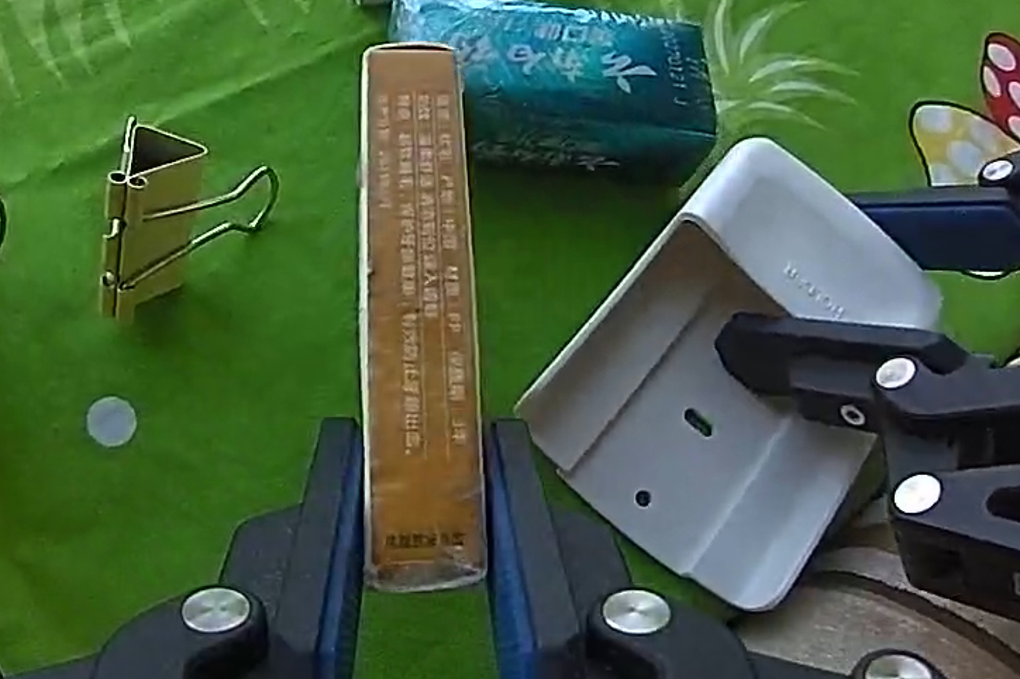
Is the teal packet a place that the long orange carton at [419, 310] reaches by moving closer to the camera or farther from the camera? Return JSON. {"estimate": "farther"}
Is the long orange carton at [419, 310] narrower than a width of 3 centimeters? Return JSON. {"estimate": true}
